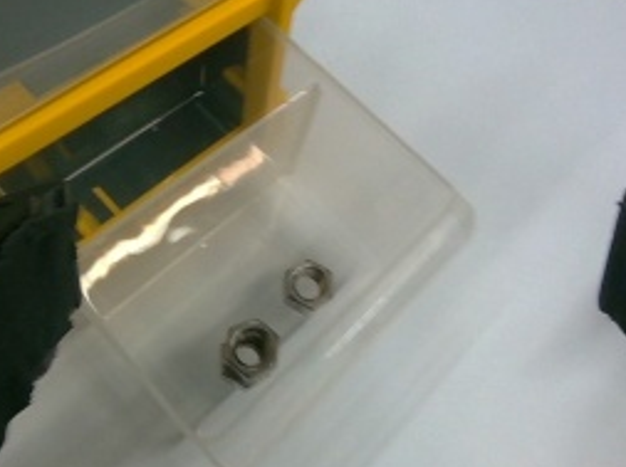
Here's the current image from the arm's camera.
The small silver hexagonal steel nut at <251, 342>: how wide?
(1) 0.010m
(2) 0.005m
(3) 0.022m
(4) 0.047m
-> (3)
